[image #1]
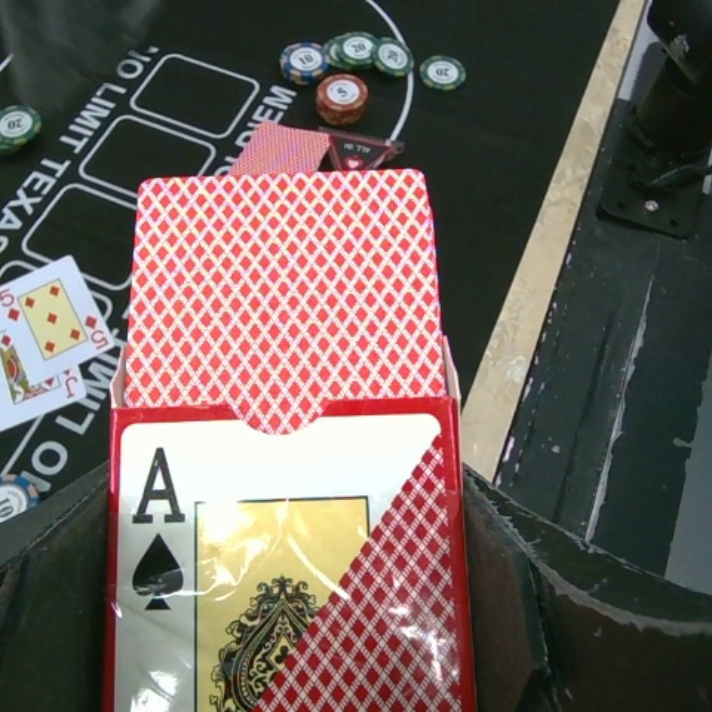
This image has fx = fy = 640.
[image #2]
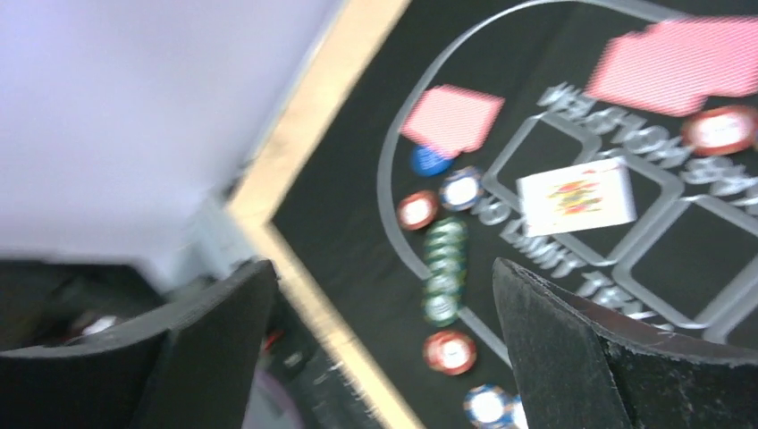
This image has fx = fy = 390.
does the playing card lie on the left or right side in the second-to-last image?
Left.

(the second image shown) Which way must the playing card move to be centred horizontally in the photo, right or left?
Left.

